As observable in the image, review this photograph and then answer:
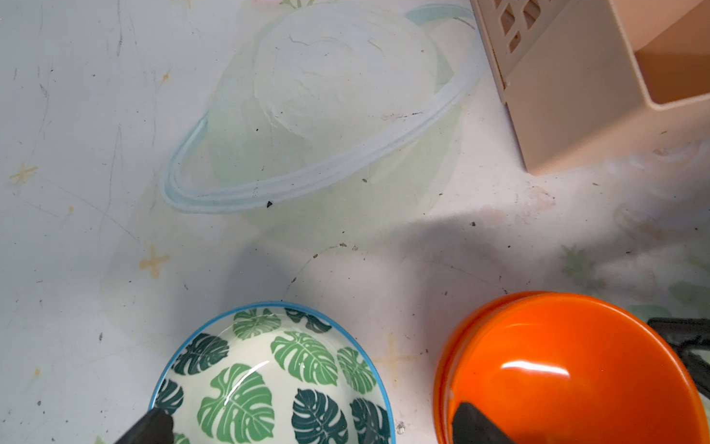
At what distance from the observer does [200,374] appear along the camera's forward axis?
170 millimetres

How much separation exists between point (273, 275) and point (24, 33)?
300 mm

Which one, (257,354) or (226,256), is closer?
(257,354)

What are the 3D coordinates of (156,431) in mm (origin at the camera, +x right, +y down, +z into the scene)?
(-51, 50, 77)

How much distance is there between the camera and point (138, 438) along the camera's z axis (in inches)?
2.81

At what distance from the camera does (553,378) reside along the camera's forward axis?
0.659ft

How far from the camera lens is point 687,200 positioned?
25.4 cm

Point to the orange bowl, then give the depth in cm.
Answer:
(560, 382), 19.9 cm

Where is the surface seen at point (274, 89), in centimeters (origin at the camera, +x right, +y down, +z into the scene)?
(-6.5, -9.8, 25.1)

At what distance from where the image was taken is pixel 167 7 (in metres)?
0.258

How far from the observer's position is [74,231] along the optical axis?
223 mm

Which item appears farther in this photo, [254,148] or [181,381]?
[254,148]

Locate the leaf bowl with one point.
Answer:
(274,397)

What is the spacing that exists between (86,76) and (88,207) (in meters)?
0.107

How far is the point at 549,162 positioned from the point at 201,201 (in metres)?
0.238

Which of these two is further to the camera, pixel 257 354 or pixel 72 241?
pixel 72 241

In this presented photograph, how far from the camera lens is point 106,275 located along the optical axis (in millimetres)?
220

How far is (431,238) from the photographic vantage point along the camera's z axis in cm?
24.0

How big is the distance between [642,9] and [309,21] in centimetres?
20.5
